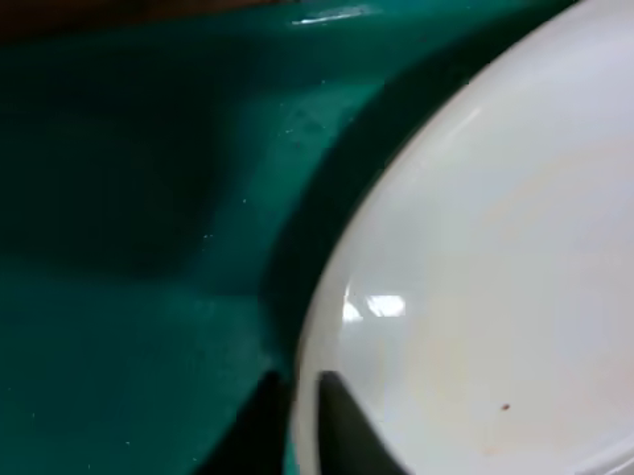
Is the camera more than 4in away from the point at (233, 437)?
Nope.
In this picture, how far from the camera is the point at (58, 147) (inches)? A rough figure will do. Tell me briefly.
The range from the camera to the point at (58, 147) is 3in.
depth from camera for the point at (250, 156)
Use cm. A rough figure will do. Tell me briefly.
Relative to the camera, the point at (250, 156) sits at a depth of 10cm.
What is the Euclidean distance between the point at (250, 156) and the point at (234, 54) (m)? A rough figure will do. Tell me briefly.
Measured point to point, the point at (250, 156) and the point at (234, 54) are 0.02m apart.
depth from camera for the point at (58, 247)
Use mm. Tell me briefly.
Seen from the camera, the point at (58, 247) lies at a depth of 96mm.
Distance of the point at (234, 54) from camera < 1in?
Nope.
